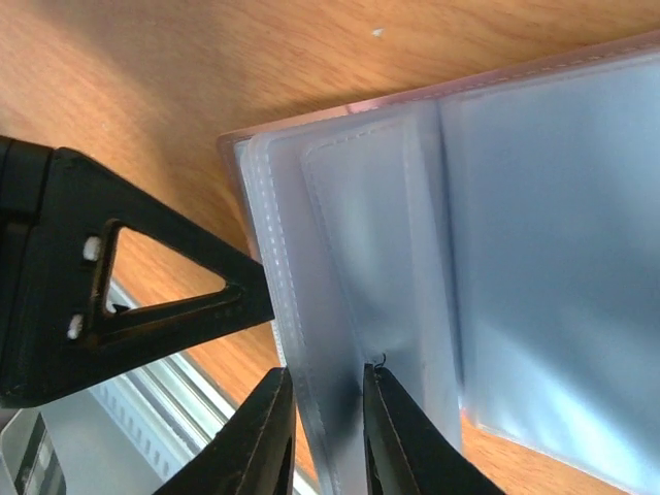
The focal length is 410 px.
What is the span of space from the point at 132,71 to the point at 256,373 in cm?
15.5

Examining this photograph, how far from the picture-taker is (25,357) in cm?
9.6

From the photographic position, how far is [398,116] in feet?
0.337

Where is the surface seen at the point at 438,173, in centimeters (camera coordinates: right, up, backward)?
(3.0, 1.9, -11.0)

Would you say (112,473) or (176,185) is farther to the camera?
(112,473)

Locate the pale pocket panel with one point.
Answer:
(351,258)

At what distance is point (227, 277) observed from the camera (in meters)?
0.131

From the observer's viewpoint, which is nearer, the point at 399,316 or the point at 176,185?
the point at 399,316

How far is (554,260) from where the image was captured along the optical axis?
0.101 m

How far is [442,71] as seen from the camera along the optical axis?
4.28 inches

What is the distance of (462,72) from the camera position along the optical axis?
106 millimetres

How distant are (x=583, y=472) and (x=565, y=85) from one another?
108 millimetres

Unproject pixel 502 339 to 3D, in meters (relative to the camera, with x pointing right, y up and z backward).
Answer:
(0.050, -0.027, -0.116)

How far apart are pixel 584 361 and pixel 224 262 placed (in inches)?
4.16

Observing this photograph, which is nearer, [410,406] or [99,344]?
[410,406]

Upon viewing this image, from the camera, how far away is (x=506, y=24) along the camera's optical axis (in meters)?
0.097

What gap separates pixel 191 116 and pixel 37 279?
0.099 meters

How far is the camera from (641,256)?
0.295 feet
